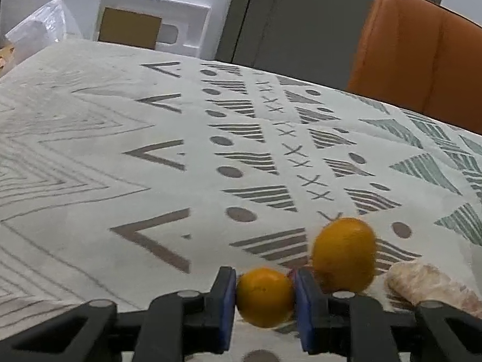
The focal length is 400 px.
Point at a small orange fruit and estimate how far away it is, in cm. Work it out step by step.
Position in the image: (266, 292)
Edge pixels: (265, 267), (265, 327)
Span in the image = 327 - 267 = 60 px
True span ≈ 2.2 cm
Depth = focal length × true span / span in the image = 400 × 2.2 / 60 = 14.7 cm
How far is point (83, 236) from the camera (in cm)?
19.2
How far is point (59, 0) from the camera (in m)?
1.28
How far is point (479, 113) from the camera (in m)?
0.82
